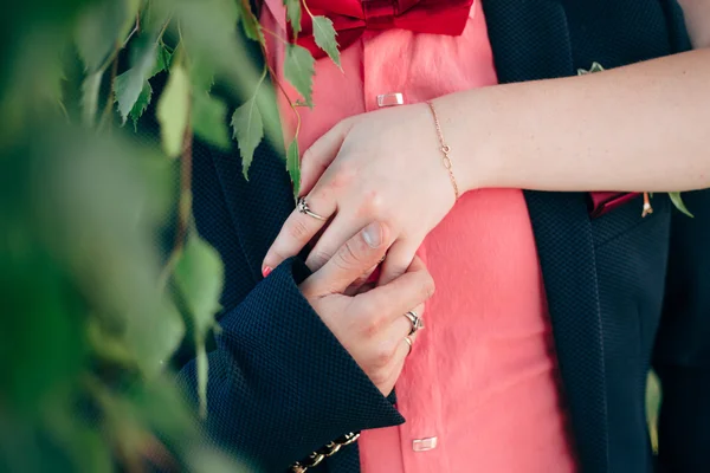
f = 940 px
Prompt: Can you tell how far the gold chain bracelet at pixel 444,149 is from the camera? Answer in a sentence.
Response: The distance from the camera to the gold chain bracelet at pixel 444,149 is 21.8 inches.

